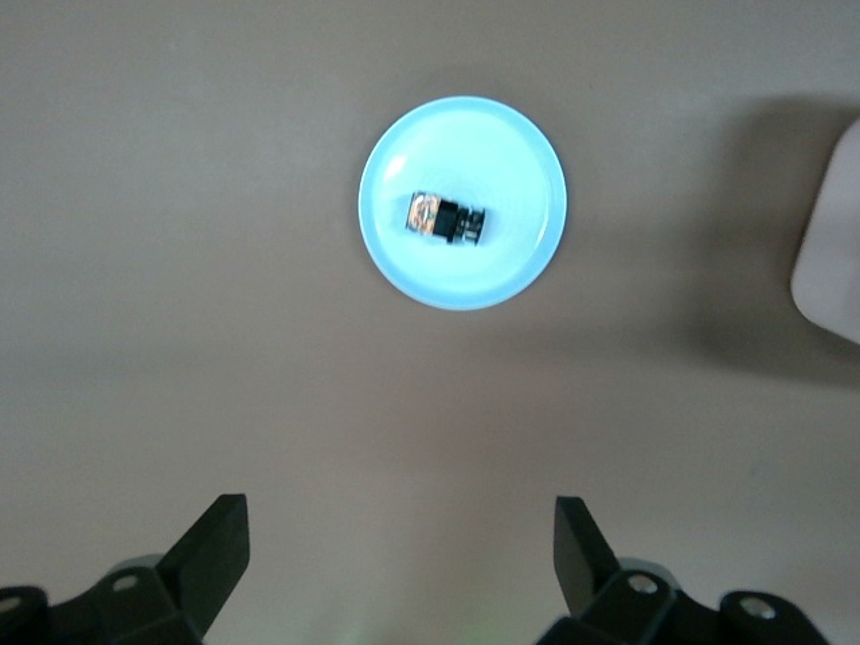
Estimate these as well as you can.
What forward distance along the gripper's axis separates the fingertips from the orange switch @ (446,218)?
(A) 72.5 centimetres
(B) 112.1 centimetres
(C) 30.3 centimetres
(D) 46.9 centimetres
C
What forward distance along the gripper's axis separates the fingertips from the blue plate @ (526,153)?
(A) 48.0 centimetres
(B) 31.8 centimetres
B
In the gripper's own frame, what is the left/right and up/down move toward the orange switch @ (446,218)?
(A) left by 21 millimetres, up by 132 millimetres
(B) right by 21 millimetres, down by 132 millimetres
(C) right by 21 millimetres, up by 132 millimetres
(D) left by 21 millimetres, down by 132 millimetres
C
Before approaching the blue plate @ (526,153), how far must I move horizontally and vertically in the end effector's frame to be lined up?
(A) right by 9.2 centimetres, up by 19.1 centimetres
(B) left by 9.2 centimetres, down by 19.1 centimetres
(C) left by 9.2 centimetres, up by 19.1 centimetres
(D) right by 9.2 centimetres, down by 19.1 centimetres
A
